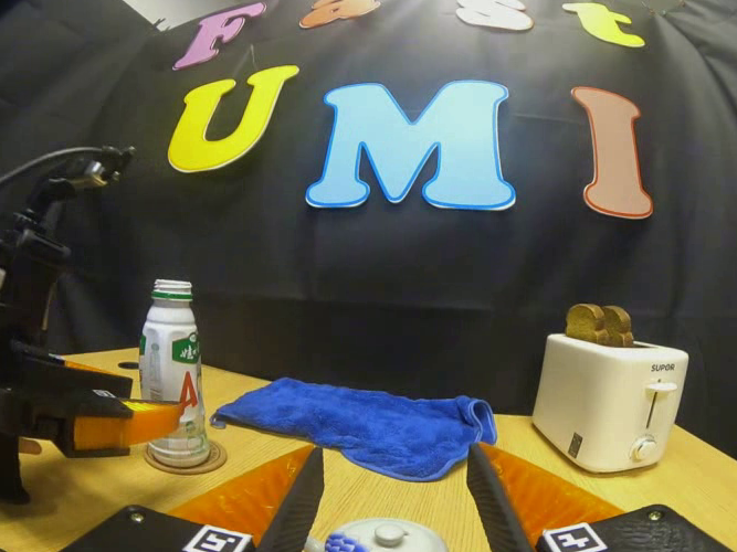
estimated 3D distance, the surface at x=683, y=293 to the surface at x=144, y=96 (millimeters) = 1401
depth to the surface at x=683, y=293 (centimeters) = 47.8
